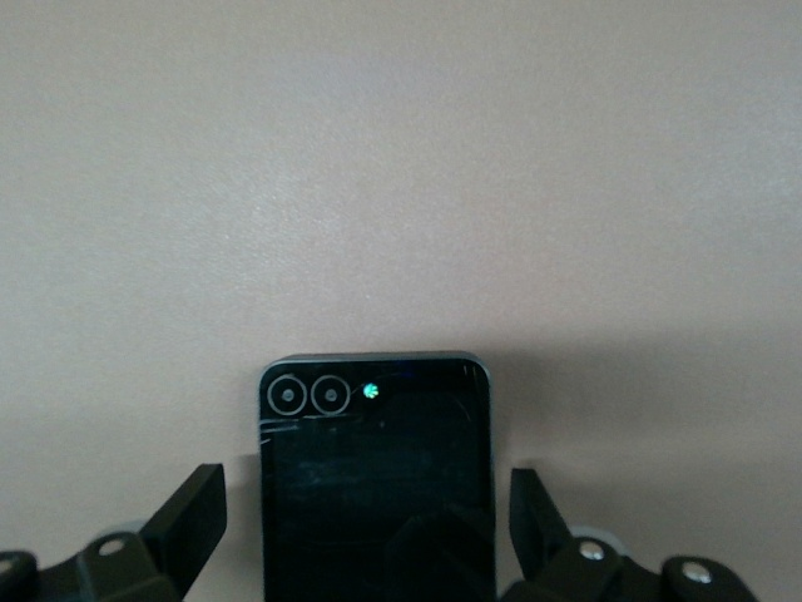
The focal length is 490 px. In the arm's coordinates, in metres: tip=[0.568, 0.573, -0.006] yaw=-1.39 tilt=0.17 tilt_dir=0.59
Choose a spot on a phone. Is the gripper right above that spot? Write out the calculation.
Phone: pixel (377, 464)
Spot straight below the gripper: (372, 479)
Error right in the picture: about 0.004 m
Error up in the picture: about 0.010 m
Picture right, in the arm's axes = (cos(yaw), sin(yaw)) = (cos(-1.39), sin(-1.39)) = (0.180, -0.984)
Picture up, in the arm's axes = (-sin(yaw), cos(yaw)) = (0.984, 0.180)
Move = error right * picture right + error up * picture up = 0.004 * (0.180, -0.984) + 0.010 * (0.984, 0.180) = (0.011, -0.002) m
New position = tip + move = (0.568, 0.573) + (0.011, -0.002) = (0.579, 0.571) m
Length of the move = sqrt(0.011^2 + (-0.002)^2) = 0.011 m
Lined up (within 0.02 m)? 0.011 < 0.02, so yes
